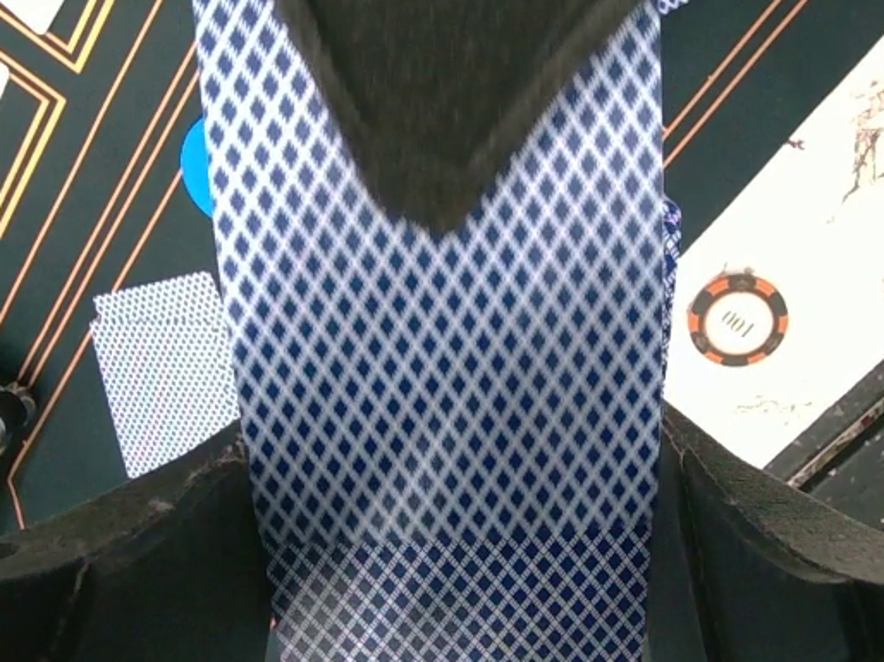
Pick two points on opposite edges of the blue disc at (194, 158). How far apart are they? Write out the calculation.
True size ≈ 3.3 cm
Opposite edges: (191, 128), (199, 209)
Apparent size = sqrt((199 - 191)^2 + (209 - 128)^2) = 81 px
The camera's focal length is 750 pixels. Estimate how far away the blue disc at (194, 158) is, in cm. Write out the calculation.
Distance from the camera = focal length * true size / apparent size = 750 * 3.3 / 81 = 30.6 cm
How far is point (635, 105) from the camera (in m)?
0.10
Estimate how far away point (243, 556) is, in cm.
10.8
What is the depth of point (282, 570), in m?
0.12
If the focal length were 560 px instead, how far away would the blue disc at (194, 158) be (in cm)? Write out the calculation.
Distance from the camera = focal length * true size / apparent size = 560 * 3.3 / 81 = 22.8 cm
